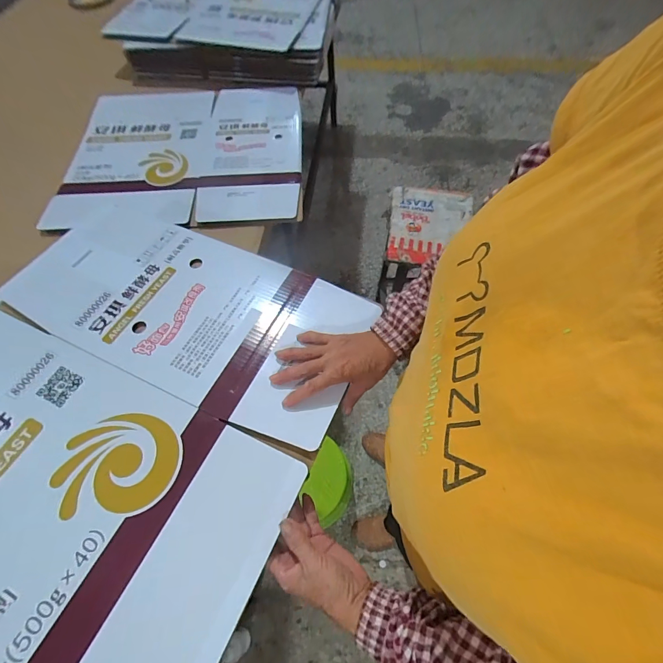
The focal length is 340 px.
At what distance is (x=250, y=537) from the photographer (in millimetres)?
368

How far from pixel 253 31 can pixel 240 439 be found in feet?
3.989

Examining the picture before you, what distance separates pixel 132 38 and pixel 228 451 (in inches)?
53.98

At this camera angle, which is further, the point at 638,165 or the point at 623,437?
the point at 638,165

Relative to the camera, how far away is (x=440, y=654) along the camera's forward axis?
27.3cm

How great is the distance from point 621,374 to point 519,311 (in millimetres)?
54

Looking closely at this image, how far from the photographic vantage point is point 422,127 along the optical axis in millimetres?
2028

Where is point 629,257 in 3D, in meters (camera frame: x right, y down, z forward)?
(0.113, -0.028, 0.130)

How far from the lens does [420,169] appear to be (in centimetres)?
185.0

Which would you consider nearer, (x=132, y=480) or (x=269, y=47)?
(x=132, y=480)

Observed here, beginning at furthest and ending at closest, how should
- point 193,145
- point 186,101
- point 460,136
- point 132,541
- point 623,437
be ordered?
point 460,136, point 186,101, point 193,145, point 132,541, point 623,437

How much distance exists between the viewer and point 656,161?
0.136m

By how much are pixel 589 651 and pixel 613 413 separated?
0.073m

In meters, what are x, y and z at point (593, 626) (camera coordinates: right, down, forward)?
(0.081, 0.091, 0.106)

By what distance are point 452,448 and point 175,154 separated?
1010 millimetres

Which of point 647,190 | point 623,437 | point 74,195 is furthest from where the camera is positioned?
point 74,195

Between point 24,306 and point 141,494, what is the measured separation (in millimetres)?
343

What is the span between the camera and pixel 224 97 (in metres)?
1.033

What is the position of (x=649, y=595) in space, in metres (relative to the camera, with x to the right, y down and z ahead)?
(0.090, 0.074, 0.097)

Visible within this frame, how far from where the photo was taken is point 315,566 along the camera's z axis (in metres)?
0.337

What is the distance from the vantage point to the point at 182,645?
312 millimetres

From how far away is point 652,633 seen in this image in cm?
9.5

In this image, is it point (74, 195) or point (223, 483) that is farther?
point (74, 195)
